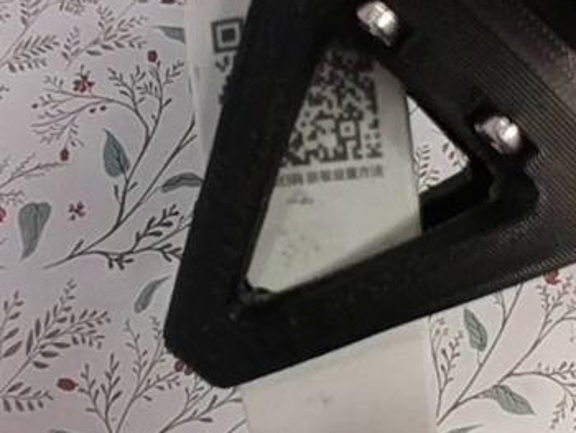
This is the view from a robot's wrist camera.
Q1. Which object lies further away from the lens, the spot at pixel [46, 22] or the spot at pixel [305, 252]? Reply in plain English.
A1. I think the spot at pixel [46, 22].

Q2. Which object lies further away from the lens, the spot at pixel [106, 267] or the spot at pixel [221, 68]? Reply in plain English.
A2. I think the spot at pixel [106, 267].

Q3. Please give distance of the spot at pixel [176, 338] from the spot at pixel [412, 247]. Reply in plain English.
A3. Best guess: 4.3 cm.

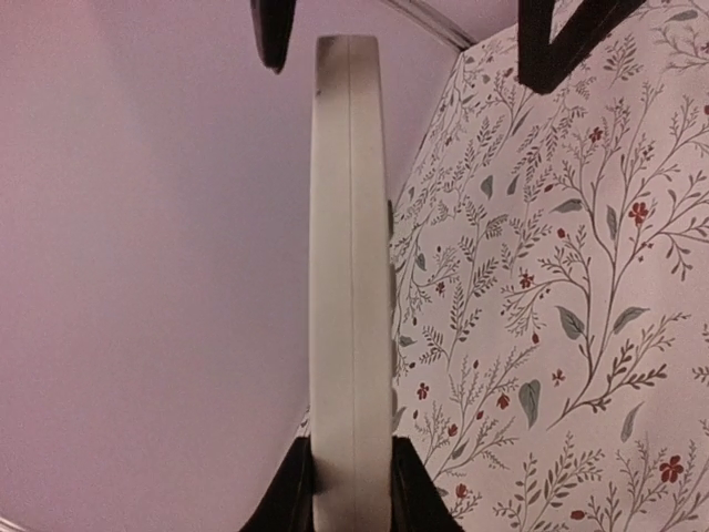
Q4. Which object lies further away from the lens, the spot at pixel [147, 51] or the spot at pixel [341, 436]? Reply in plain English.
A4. I think the spot at pixel [147, 51].

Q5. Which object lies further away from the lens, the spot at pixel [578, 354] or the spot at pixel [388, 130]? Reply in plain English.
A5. I think the spot at pixel [388, 130].

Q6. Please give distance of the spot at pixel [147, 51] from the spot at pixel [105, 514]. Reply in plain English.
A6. Best guess: 79.0 cm.

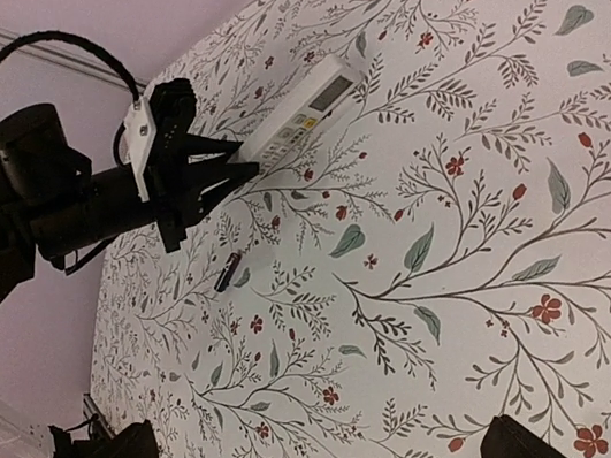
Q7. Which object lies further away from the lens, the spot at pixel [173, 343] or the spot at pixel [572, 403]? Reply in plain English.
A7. I think the spot at pixel [173, 343].

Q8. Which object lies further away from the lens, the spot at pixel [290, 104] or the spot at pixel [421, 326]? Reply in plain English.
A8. I think the spot at pixel [290, 104].

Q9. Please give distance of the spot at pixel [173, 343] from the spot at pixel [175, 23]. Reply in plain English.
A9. Best guess: 53.7 cm.

